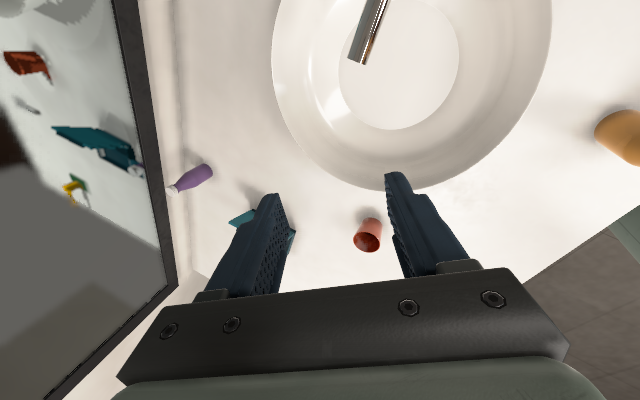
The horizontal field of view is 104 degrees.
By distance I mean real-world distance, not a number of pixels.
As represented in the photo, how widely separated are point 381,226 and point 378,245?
0.185ft

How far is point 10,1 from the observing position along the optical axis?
1.227ft

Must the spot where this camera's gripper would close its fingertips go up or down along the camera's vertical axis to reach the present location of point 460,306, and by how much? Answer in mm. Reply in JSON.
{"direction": "down", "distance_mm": 21}

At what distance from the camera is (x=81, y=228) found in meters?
0.64

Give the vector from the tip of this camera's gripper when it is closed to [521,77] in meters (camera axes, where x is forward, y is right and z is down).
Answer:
(0.231, 0.301, -0.190)

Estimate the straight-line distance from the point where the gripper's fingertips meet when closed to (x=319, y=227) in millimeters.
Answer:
686

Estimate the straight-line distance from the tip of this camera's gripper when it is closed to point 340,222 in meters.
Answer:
0.64

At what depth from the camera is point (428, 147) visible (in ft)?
1.77

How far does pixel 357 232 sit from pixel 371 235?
9.0 cm

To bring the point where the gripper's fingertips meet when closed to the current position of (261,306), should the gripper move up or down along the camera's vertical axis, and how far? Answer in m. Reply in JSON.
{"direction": "down", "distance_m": 0.026}

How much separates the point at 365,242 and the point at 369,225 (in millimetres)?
69

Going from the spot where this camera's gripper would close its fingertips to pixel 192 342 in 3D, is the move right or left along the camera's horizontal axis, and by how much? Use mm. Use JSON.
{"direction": "left", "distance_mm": 40}

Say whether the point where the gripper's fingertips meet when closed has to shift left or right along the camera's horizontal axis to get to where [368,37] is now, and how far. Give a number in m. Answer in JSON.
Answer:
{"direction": "right", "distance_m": 0.048}

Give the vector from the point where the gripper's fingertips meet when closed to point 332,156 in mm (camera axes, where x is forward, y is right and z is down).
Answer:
(431, 21, -103)

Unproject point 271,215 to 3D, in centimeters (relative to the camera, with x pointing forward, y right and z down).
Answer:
(13.2, -2.6, 0.8)

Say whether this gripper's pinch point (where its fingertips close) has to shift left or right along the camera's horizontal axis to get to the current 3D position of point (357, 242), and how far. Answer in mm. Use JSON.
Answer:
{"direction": "right", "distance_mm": 100}

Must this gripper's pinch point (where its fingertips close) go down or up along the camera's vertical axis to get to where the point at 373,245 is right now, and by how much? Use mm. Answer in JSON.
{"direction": "down", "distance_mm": 129}

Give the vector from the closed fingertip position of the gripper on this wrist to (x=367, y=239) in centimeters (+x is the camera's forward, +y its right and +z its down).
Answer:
(59.5, 13.3, 11.6)

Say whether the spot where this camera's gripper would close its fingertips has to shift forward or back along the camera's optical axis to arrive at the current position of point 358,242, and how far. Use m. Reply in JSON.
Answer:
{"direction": "forward", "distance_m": 0.573}

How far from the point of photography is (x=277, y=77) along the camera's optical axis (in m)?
0.50
